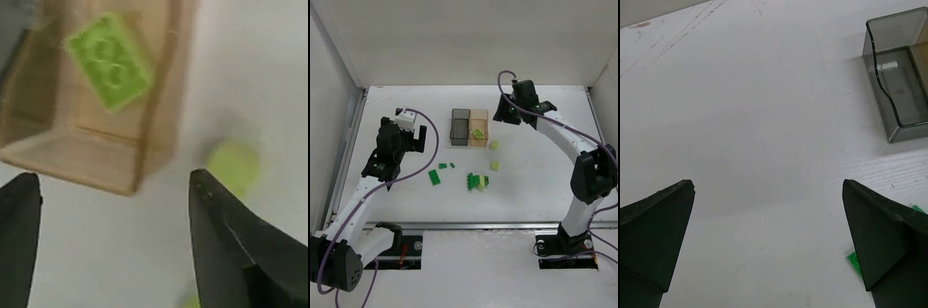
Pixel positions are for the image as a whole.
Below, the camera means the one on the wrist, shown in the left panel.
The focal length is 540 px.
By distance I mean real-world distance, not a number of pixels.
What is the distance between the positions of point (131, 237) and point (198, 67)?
0.365 ft

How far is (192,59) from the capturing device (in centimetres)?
29.4

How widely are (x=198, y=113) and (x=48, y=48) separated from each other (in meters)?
0.091

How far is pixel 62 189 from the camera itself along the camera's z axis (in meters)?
0.340

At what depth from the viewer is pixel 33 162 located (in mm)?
269

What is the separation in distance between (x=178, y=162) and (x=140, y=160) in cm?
6.6

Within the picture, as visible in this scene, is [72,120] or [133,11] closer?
[133,11]

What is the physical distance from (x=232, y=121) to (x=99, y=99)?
2.88 inches

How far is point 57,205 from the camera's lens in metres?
0.343

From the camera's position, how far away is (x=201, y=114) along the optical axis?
29.8 cm

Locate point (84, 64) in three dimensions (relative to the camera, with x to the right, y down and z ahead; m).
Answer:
(-0.038, -0.049, 0.290)

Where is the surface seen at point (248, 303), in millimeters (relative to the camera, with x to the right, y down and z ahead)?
(13, 20, 75)

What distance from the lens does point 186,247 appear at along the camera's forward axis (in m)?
0.317

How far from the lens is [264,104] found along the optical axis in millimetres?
285

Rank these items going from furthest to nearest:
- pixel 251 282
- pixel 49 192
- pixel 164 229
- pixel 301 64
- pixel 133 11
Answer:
pixel 49 192 → pixel 164 229 → pixel 133 11 → pixel 301 64 → pixel 251 282

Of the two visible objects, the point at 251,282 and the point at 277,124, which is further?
the point at 277,124

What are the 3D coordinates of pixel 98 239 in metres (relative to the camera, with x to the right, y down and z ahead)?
(-0.035, 0.053, 0.337)

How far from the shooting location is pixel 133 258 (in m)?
0.331

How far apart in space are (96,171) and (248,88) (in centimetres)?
9.2

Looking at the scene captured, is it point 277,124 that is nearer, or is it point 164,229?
point 277,124

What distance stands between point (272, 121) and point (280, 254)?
0.203 meters

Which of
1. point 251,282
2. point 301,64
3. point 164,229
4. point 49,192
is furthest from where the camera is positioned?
point 49,192

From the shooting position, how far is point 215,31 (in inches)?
11.27
